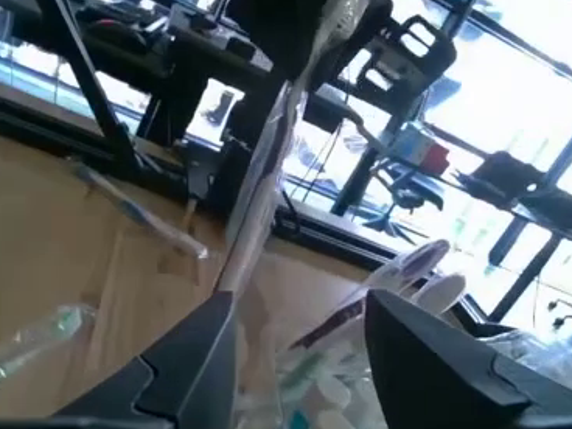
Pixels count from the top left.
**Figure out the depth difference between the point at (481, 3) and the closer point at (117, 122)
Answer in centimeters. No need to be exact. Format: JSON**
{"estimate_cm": 295}

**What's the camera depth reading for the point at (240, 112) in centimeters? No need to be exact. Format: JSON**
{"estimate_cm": 63}

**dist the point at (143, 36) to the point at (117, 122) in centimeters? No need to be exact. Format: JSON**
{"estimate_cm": 50}

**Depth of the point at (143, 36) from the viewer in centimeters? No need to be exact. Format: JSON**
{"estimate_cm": 102}

